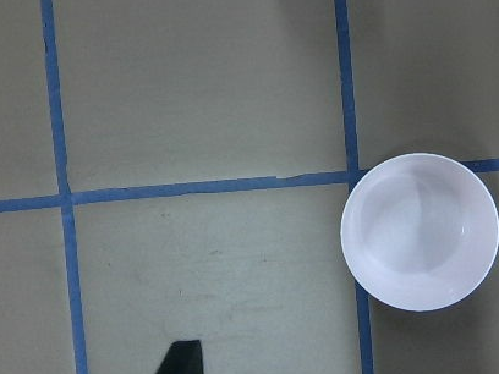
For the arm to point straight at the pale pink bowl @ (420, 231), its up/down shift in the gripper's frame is 4.9 centimeters down.
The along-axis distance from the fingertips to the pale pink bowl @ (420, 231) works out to 31.1 centimeters.
